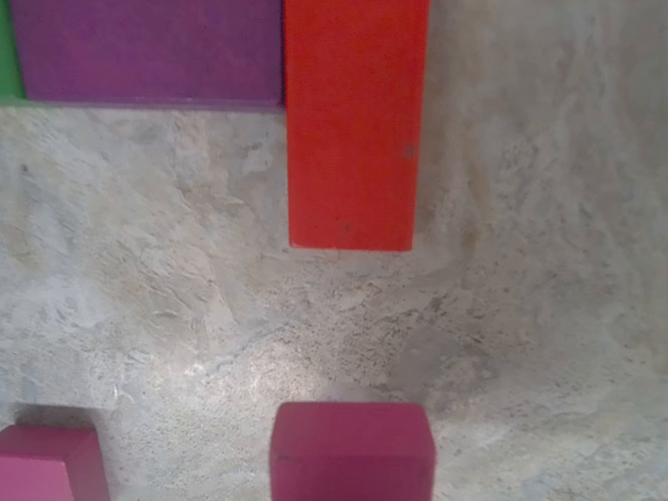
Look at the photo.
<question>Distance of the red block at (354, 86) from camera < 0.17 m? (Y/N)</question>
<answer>Y</answer>
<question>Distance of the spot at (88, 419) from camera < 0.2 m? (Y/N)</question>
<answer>Y</answer>
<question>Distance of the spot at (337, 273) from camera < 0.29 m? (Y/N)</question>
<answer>Y</answer>
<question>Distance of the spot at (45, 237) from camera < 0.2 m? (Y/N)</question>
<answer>Y</answer>
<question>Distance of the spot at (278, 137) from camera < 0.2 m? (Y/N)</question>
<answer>Y</answer>
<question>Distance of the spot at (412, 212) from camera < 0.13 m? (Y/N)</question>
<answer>Y</answer>
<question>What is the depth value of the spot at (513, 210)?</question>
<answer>0.11 m</answer>
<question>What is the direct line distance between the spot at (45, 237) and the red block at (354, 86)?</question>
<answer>0.10 m</answer>
